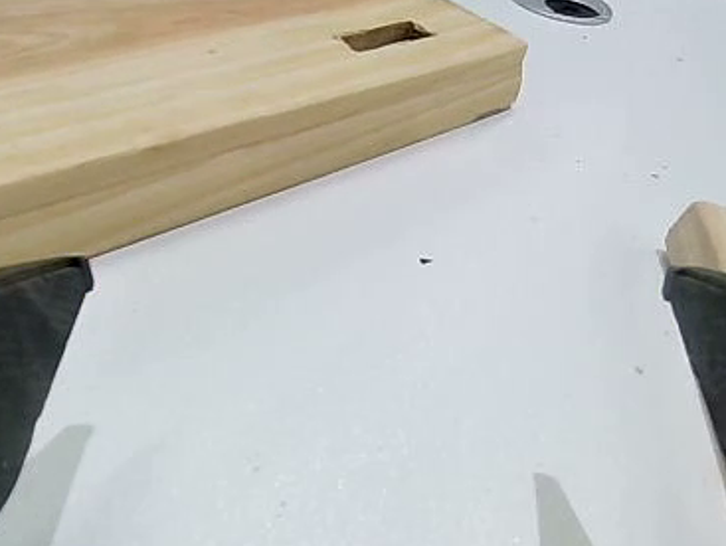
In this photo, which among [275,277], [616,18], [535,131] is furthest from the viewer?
[616,18]

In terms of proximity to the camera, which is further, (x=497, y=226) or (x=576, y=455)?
(x=497, y=226)

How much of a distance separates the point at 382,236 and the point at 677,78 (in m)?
0.192

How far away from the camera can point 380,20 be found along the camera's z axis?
199 mm

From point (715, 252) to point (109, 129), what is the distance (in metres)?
0.147

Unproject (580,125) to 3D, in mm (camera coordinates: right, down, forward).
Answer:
(83, -56, 222)

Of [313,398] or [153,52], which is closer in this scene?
[313,398]

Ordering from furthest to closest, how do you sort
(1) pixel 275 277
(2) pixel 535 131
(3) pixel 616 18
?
(3) pixel 616 18 → (2) pixel 535 131 → (1) pixel 275 277

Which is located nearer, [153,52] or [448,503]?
[448,503]

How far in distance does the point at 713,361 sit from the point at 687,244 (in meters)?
0.089

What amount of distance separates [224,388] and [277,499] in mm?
25

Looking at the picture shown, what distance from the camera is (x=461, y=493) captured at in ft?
0.375

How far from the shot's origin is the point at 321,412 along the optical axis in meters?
0.122

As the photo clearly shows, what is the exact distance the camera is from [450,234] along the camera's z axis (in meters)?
0.165

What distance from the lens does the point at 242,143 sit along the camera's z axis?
0.489ft

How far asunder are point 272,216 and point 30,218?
0.055 m

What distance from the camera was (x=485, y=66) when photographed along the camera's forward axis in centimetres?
19.6

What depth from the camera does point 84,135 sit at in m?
0.131

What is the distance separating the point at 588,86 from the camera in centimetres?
24.7

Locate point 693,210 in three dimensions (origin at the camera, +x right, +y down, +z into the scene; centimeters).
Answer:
(9.1, -1.7, 16.2)

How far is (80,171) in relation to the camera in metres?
0.125

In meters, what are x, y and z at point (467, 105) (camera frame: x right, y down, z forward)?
(0.036, -0.057, 0.201)

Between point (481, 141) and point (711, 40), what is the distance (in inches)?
7.70
